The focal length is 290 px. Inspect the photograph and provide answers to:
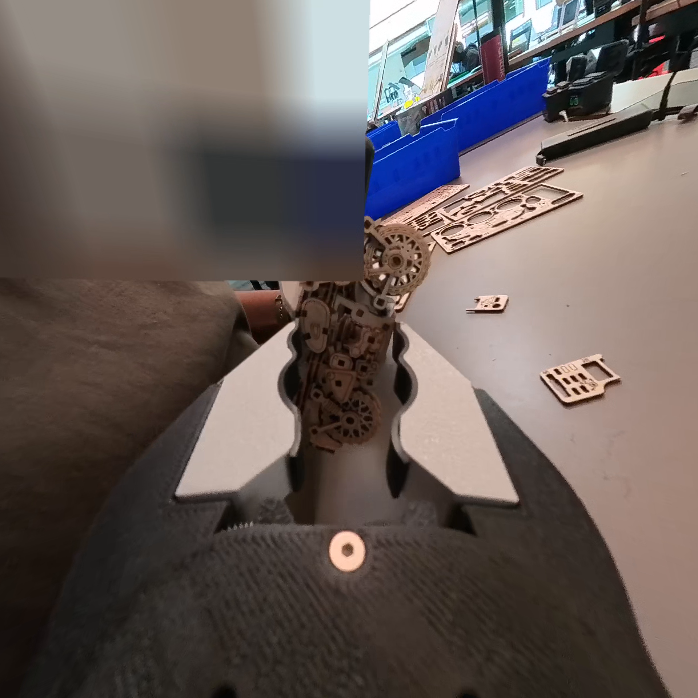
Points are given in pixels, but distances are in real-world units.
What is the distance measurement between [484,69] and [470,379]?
1208mm

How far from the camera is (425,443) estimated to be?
7.4 cm

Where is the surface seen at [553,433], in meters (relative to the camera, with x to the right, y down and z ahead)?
(0.117, 0.048, 0.167)

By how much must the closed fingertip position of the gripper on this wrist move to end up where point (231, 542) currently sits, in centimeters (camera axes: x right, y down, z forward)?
(-2.0, 4.8, -10.2)

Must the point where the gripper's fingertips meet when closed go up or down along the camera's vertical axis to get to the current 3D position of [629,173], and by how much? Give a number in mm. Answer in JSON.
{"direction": "up", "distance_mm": 195}

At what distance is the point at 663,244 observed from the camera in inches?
9.48

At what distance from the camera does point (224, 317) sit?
27.1 centimetres

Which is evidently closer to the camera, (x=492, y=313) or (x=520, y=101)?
(x=492, y=313)

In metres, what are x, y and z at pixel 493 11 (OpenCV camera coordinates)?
(0.605, -1.410, 1.224)

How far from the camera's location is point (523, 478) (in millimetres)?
65

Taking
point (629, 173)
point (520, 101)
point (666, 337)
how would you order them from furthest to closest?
point (520, 101), point (629, 173), point (666, 337)

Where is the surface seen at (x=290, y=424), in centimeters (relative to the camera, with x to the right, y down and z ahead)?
(-1.6, 2.0, 7.9)

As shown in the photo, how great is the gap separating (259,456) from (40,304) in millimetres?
194

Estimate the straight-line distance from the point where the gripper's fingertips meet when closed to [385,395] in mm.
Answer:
112

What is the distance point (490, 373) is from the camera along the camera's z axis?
0.712ft

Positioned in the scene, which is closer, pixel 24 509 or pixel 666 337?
pixel 24 509

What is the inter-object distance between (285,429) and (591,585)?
0.067 metres

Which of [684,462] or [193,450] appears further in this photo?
[684,462]

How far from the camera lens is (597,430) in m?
0.159

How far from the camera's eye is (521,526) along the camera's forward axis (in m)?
0.057

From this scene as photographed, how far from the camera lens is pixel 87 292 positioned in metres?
0.195

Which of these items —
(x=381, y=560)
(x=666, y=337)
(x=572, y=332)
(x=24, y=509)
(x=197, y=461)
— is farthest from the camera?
(x=572, y=332)

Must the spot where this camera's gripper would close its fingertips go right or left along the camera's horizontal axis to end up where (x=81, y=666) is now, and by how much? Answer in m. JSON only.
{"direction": "left", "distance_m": 0.036}

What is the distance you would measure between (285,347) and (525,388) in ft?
0.552

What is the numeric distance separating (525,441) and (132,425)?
19.8cm

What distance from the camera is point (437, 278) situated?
0.353 meters

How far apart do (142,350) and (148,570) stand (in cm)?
18.7
